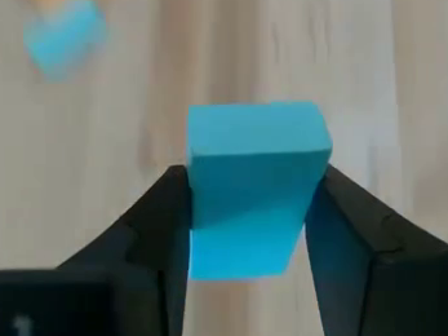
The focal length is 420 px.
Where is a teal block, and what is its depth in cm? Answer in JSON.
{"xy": [258, 146], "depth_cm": 8.3}
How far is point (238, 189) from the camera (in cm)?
8.9
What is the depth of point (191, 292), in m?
0.267
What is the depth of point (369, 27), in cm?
29.1
